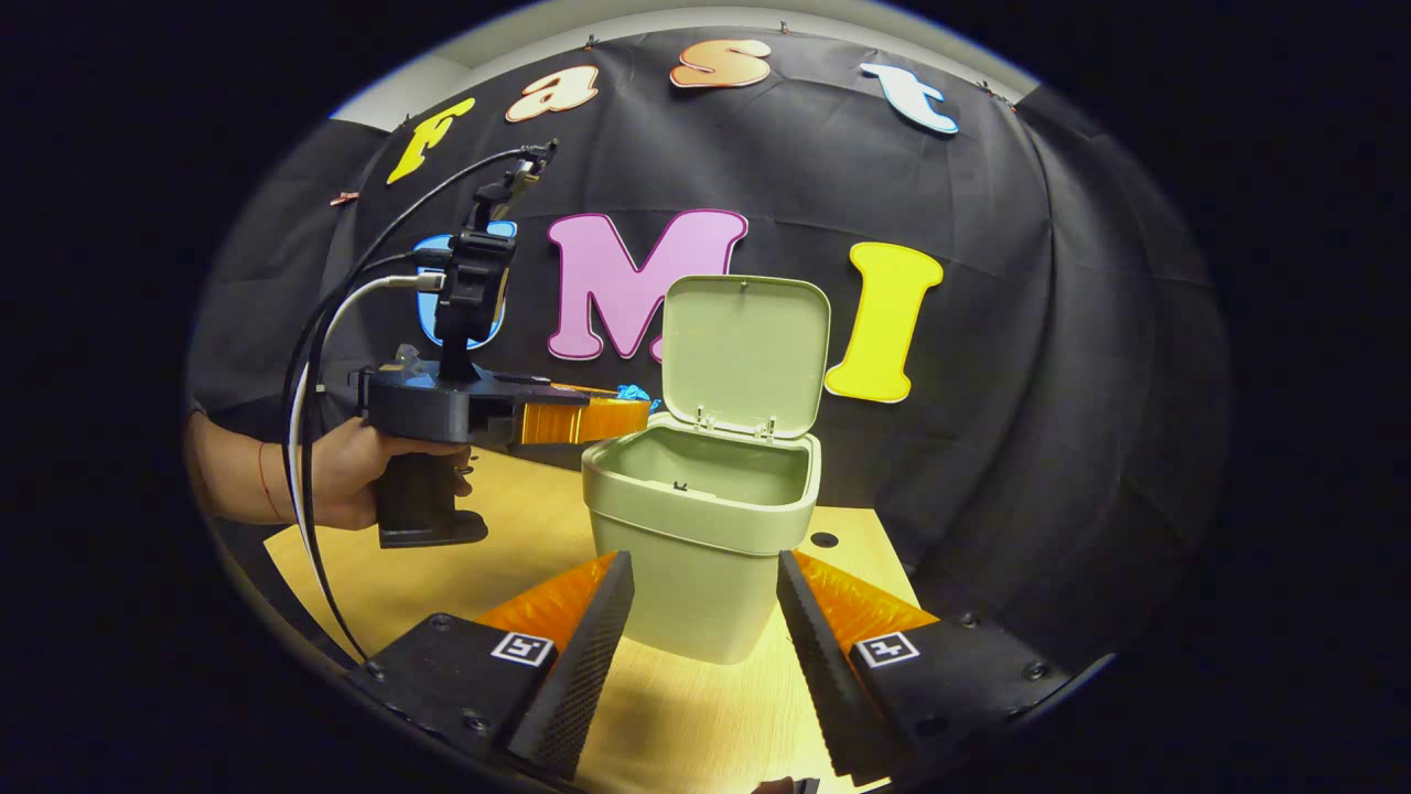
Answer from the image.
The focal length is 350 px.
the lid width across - 194 millimetres.
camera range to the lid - 399 millimetres.
